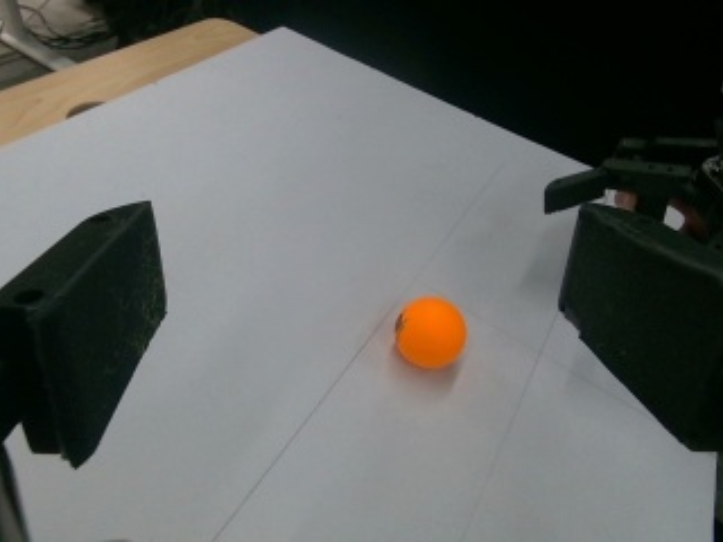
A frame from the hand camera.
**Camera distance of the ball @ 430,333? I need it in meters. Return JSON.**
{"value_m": 0.266}

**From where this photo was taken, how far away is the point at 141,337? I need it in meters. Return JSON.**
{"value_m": 0.087}

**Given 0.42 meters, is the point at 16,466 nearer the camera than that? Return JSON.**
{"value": true}

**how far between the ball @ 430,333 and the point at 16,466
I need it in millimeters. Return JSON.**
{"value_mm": 206}

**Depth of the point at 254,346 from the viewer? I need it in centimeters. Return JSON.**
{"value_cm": 27.6}

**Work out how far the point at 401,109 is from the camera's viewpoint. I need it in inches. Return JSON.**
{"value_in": 19.5}

